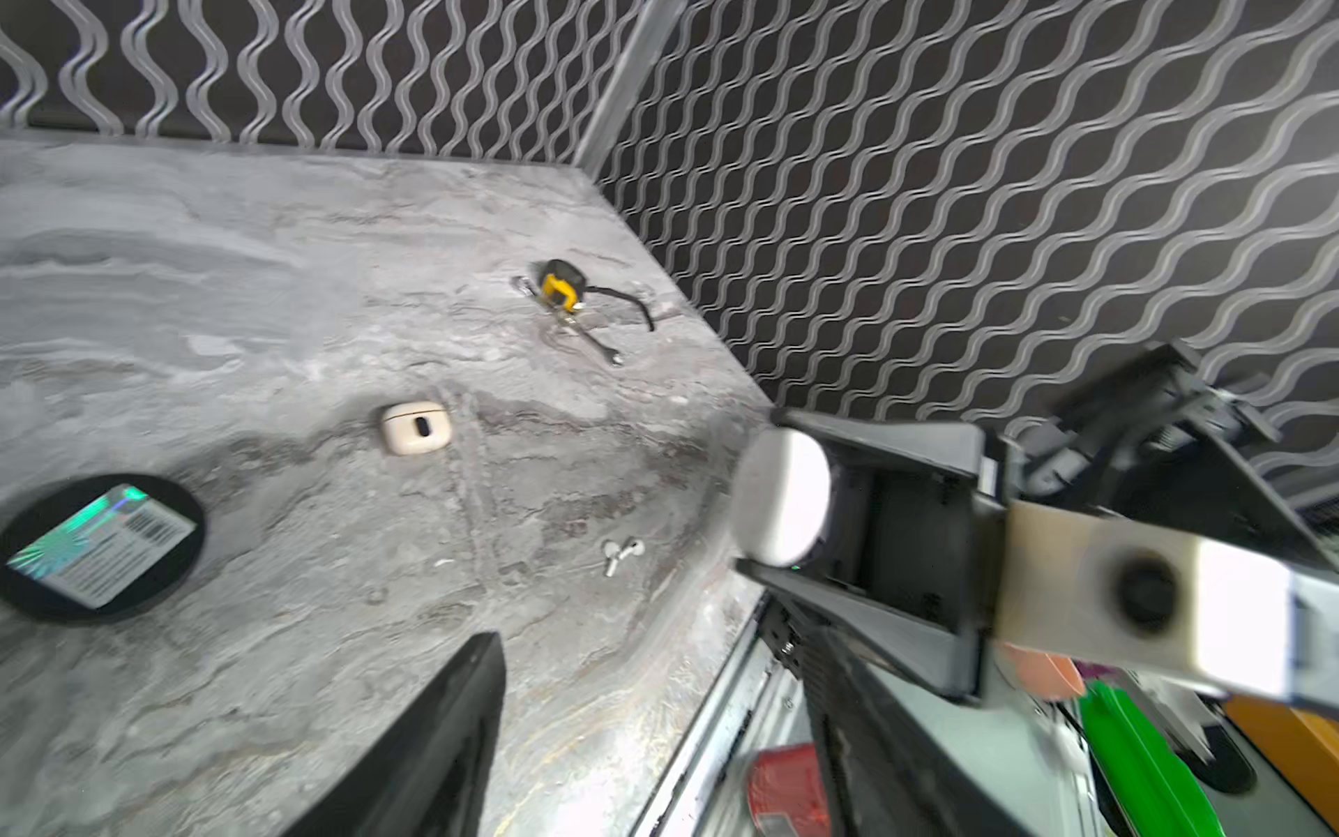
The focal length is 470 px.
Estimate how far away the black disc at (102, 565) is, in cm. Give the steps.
True size ≈ 8.3 cm
Edge pixels: (102, 475), (102, 620)
Size in pixels = 620 - 475 = 145 px
Distance from the camera = focal length × true size / size in pixels = 470 × 8.3 / 145 = 26.9 cm
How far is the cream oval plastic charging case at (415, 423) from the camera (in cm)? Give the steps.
True size ≈ 4.6 cm
Edge pixels: (411, 402), (421, 453)
Size in pixels = √((421 - 411)² + (453 - 402)²) = 52 px
Distance from the camera = focal length × true size / size in pixels = 470 × 4.6 / 52 = 41.6 cm
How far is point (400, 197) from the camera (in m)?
0.601
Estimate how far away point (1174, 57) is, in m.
0.490
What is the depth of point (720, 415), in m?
0.724
